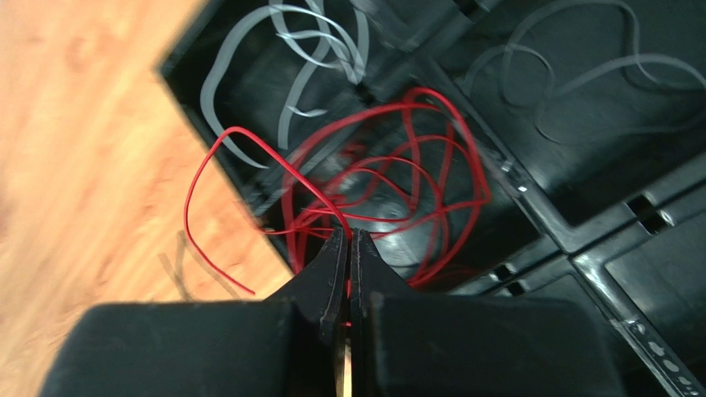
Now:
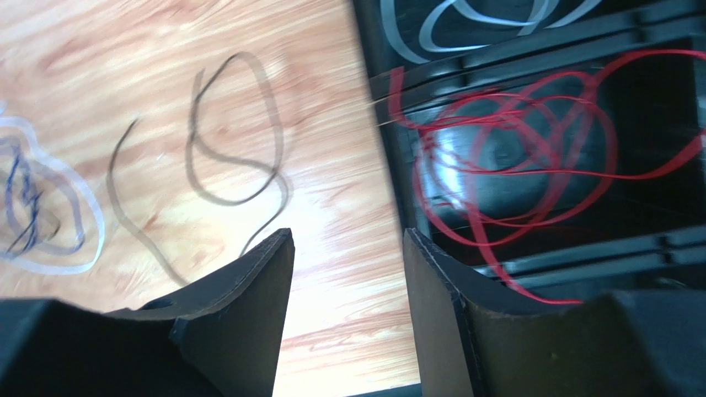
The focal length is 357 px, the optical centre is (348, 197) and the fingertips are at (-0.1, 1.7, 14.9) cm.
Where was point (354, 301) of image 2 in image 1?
out of view
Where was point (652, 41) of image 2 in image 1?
[384, 98]
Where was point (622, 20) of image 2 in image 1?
[349, 94]
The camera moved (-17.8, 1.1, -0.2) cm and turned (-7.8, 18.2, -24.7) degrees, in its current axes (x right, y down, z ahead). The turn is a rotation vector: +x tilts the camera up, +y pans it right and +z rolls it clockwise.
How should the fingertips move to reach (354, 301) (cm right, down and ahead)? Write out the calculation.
In image 1: out of view, so can't triangulate
Estimated depth ≈ 30.8 cm
Right of the camera = (x - centre x) * depth / focal length = (354 - 348) * 30.8 / 357 = 0.5 cm
Down from the camera = (y - centre y) * depth / focal length = (301 - 197) * 30.8 / 357 = 9.0 cm
From the fingertips = (right, down, depth) - fingertips = (0.5, 9.0, 30.8) - (-0.1, 1.7, 14.9) = (0.6, 7.3, 15.9) cm
Would the fingertips close on that exact spot? no
